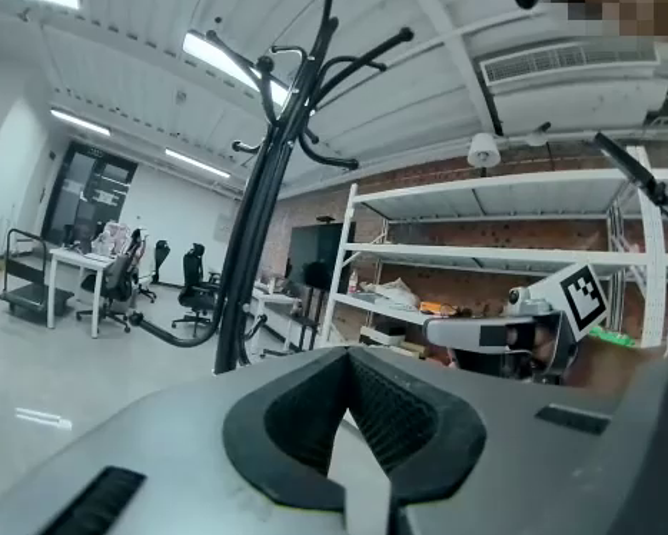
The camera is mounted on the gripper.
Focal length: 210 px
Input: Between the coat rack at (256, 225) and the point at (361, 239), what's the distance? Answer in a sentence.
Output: The actual distance between the coat rack at (256, 225) and the point at (361, 239) is close to 2.29 m.
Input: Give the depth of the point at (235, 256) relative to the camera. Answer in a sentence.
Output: The point at (235, 256) appears at a camera distance of 0.29 m.
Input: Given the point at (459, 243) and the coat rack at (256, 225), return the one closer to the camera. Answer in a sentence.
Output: Weighing the point at (459, 243) against the coat rack at (256, 225) for camera distance, the nearer is the coat rack at (256, 225).
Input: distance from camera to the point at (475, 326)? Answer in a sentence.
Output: From where the picture was taken, the point at (475, 326) is about 0.20 m away.
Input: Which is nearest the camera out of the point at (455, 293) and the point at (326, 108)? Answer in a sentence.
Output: Comparing the point at (455, 293) with the point at (326, 108), the nearer to the camera is the point at (455, 293).
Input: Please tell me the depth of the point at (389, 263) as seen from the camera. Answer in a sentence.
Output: Relative to the camera, the point at (389, 263) sits at a depth of 2.21 m.
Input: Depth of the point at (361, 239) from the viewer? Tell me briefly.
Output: The point at (361, 239) sits 2.52 m from the camera.
